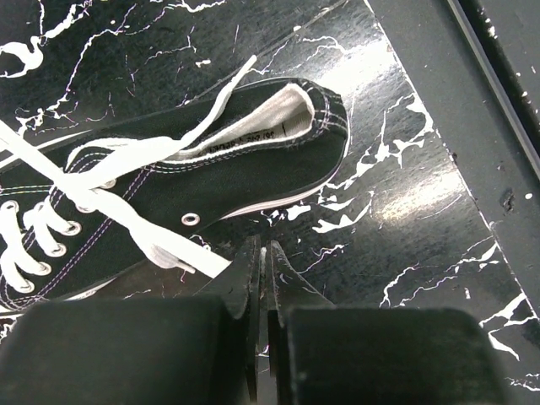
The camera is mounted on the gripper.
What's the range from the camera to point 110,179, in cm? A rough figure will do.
Looks like 14 centimetres.
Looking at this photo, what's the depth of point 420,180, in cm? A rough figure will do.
Close to 18 centimetres.
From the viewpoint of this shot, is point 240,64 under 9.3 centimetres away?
No
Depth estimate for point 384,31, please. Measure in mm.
172 millimetres from the camera.
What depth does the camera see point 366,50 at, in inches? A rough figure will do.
The camera is 7 inches from point 366,50.
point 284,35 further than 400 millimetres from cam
No
